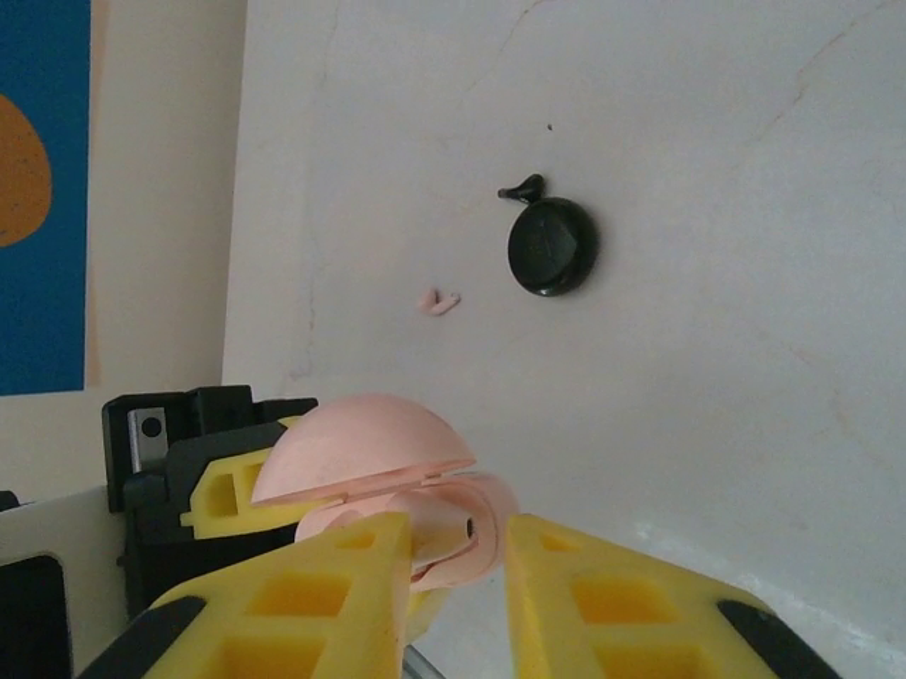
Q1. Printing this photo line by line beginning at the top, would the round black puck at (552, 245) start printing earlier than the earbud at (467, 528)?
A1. yes

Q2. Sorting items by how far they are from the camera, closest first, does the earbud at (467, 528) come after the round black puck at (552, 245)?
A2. no

